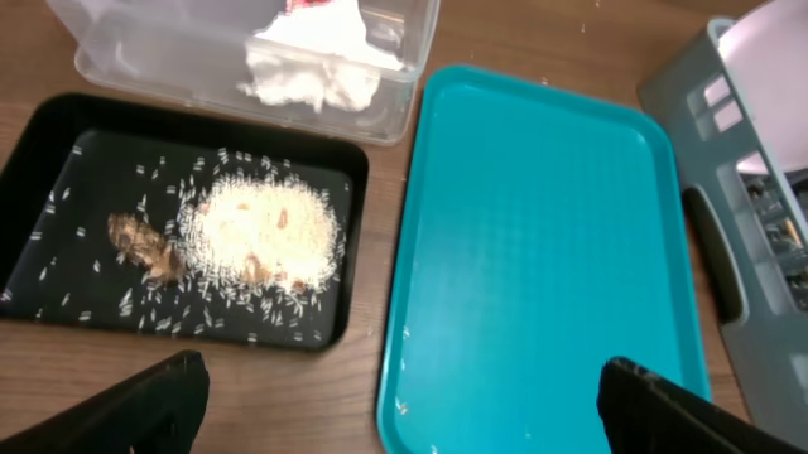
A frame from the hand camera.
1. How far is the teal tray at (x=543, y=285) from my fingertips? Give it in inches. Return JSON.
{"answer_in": 13.0}
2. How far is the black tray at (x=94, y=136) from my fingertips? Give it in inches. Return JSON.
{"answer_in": 15.7}
